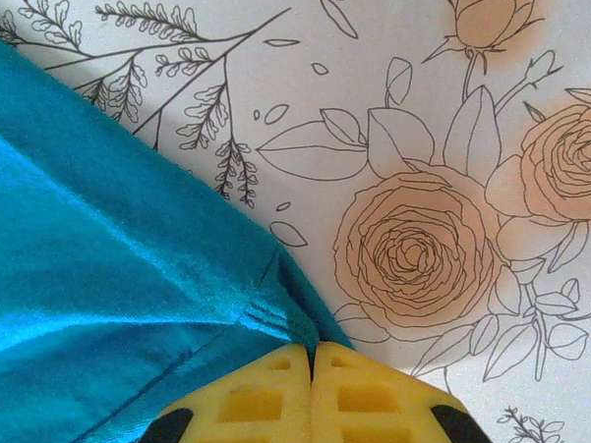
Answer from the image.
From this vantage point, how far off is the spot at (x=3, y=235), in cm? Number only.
9.4

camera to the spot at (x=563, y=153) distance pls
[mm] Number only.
82

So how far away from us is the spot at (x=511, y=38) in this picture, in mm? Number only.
79

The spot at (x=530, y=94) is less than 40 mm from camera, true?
no

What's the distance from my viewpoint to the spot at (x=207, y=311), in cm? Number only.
9.1

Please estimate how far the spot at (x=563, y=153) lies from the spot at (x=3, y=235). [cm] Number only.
13.2

